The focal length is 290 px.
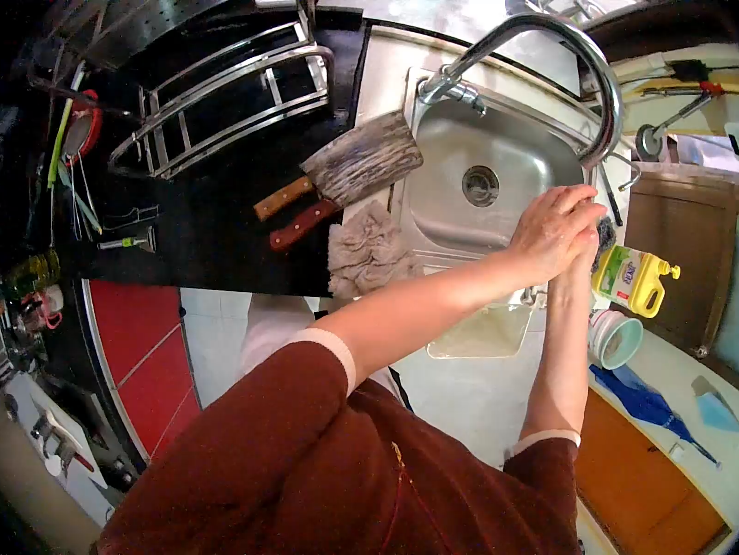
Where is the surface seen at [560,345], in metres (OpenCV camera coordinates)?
(0.241, 0.084, 0.295)

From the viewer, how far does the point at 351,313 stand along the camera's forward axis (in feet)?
0.896

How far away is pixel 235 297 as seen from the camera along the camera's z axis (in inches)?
50.18

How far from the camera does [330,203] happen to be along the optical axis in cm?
45.6

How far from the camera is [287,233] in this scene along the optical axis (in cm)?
45.0

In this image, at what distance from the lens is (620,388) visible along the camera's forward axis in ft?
3.738

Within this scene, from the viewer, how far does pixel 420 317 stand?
28.2cm

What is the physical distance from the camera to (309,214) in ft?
1.486

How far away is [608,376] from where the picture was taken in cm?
129.3

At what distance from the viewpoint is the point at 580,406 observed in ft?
0.902

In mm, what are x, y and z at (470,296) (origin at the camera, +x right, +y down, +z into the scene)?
(110, 20, 296)

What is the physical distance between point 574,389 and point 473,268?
21.7 centimetres

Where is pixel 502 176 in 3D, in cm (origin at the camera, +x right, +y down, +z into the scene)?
(34.1, -26.6, 64.7)

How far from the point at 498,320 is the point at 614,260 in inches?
15.12
